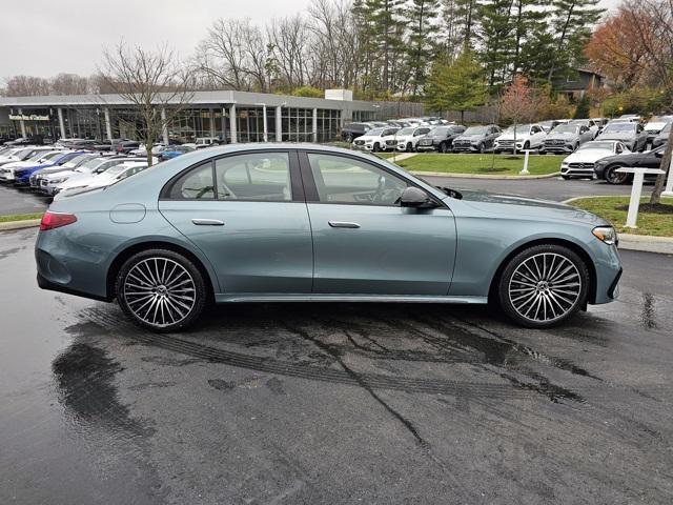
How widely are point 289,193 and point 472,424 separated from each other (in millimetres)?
2328

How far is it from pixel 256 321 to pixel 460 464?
249cm

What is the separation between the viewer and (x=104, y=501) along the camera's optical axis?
2.32 m

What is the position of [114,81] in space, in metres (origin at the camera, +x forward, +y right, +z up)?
(22.84, -10.14, 7.79)

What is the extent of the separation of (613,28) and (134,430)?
27.8 m

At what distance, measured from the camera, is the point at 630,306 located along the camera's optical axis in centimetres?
510

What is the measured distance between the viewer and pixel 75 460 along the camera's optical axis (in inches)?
104

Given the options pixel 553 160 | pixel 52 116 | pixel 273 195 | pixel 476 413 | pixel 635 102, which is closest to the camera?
pixel 476 413

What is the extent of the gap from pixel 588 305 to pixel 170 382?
403cm

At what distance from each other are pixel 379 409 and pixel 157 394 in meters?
1.46

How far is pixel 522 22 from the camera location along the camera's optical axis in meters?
51.8

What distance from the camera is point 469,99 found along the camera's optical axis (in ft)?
146

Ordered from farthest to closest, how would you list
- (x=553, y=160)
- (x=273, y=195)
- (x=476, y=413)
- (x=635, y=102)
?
(x=635, y=102), (x=553, y=160), (x=273, y=195), (x=476, y=413)

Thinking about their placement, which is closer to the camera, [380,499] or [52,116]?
[380,499]

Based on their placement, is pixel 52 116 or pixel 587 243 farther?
pixel 52 116

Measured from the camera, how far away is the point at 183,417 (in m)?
3.05

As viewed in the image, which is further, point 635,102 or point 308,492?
point 635,102

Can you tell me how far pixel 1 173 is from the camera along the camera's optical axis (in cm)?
2195

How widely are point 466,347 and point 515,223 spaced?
1148 mm

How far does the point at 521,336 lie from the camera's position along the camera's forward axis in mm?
4285

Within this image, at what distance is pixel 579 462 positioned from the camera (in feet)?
8.58

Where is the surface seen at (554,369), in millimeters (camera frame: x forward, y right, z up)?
(3668, 1597, -858)

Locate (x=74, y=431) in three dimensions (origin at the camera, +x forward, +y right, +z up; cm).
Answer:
(289, -151, -103)
